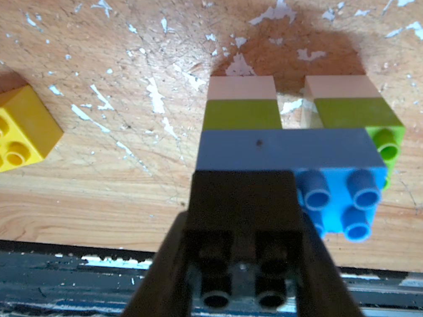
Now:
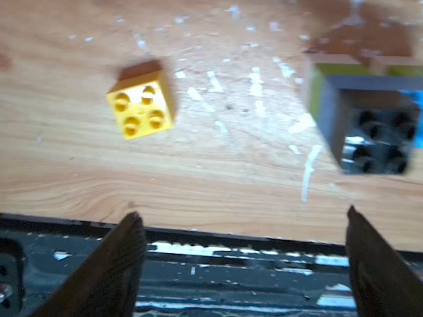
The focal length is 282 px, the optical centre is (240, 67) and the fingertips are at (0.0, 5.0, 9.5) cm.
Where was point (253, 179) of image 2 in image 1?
[177, 201]
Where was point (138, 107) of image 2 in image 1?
out of view
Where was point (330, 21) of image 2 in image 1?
[245, 14]
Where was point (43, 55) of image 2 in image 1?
out of view
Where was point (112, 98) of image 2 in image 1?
out of view
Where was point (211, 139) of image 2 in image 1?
[115, 161]
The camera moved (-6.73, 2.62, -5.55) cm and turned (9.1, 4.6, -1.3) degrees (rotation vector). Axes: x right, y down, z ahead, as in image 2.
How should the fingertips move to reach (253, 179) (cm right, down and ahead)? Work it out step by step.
Match in image 1: (177, 201)
Lens distortion: small
Without the rotation = (177, 201) rotated by (-9.1, -4.6, 1.3) degrees = (141, 263)
Disparity in x = 141 − 253 = -112 px
Pixels from centre = 141 − 240 = -99 px
Depth = (focal length × move right − pixels from centre × move ahead) / disparity = (282 × (-6.73) − (-99) × (-5.55)) / (-112) = (-1897.86 − 549.45) / (-112) = -2447.31 / (-112) = 21.9 cm
Right of the camera ≈ 1.0 cm
Down from the camera ≈ 8.2 cm
From the fingertips = (right, down, depth) − fingertips = (1.0, 8.2, 21.9) − (0.0, 5.0, 9.5) = (1.0, 3.2, 12.4) cm
Would the fingertips close on that exact spot? no
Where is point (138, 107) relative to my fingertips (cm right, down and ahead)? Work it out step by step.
Match in image 1: out of view, so can't triangulate
Depth by eye ≈ 17.4 cm
Right of the camera = (x − centre x) × depth / focal length = (138 − 240) × 17.4 / 282 = -6.3 cm
Down from the camera = (y − centre y) × depth / focal length = (107 − 67) × 17.4 / 282 = 2.5 cm
From the fingertips = (right, down, depth) − fingertips = (-6.3, 2.5, 17.4) − (0.0, 5.0, 9.5) = (-6.3, -2.5, 7.9) cm
Would the fingertips close on that exact spot? no
